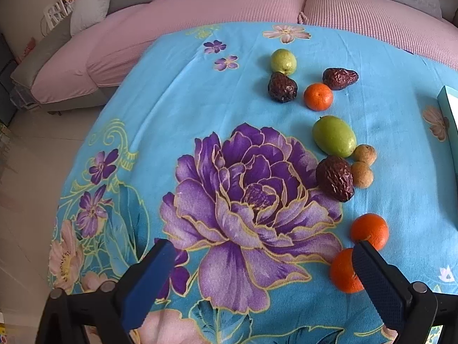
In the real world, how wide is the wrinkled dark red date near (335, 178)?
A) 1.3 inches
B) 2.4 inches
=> A
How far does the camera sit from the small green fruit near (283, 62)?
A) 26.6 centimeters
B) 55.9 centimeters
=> A
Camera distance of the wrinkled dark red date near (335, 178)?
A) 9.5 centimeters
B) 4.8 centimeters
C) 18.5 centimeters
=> C
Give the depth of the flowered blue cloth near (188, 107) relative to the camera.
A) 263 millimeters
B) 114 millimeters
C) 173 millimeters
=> A
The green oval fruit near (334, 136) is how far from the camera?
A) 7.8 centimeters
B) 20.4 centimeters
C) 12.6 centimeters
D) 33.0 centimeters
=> B
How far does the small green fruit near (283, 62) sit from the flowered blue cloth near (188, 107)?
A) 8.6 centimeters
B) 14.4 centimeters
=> B
